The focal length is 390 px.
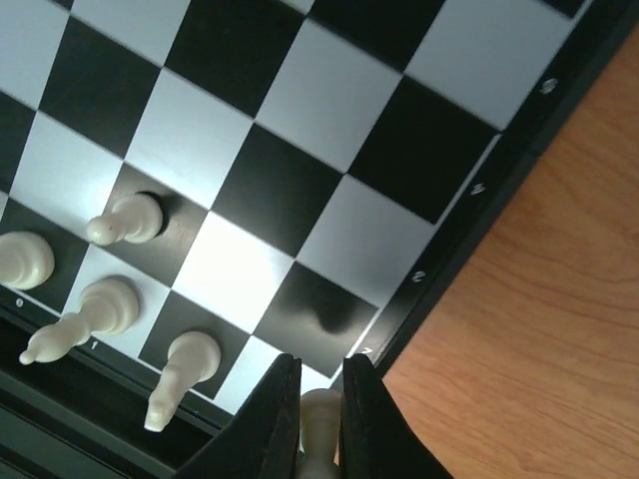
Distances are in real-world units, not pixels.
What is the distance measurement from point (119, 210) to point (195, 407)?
0.253ft

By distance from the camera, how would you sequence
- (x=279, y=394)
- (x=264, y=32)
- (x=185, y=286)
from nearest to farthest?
(x=279, y=394), (x=264, y=32), (x=185, y=286)

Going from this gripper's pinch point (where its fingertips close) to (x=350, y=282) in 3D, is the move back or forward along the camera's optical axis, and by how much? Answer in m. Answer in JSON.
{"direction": "forward", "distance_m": 0.030}

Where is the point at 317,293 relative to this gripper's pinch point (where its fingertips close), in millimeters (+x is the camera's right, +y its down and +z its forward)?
(-2, -16, 33)

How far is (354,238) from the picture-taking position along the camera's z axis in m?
0.122

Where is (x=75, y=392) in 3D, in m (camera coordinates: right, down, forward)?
(-0.109, 0.068, 0.172)

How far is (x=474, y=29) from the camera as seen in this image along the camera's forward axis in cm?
10.5

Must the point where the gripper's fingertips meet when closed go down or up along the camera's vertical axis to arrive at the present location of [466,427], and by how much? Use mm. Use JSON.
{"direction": "down", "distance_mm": 40}

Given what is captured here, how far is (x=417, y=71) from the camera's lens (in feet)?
0.358

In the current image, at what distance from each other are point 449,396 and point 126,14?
17.0 centimetres

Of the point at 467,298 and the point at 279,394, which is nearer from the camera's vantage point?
the point at 279,394

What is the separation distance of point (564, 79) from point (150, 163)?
0.123 m

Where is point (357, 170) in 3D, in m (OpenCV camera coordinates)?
(0.011, -0.021, 0.117)

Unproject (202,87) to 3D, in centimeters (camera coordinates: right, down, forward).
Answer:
(-3.5, -4.5, 11.6)

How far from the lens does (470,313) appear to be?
141 mm

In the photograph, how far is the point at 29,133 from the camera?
4.92 inches

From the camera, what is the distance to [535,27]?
10.4cm

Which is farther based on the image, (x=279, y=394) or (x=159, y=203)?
(x=159, y=203)

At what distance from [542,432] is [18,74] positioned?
22.1 centimetres

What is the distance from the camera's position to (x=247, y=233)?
0.125 metres

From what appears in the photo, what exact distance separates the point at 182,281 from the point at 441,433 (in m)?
0.116

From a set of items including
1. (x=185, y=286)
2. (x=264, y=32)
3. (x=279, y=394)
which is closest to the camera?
(x=279, y=394)

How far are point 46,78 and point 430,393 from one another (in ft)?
0.561

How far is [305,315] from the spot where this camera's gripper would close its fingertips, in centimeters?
3.6

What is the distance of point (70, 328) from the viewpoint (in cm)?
11.2

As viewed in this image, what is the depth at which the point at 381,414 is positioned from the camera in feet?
0.211

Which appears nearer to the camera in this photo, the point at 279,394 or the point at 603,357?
the point at 279,394
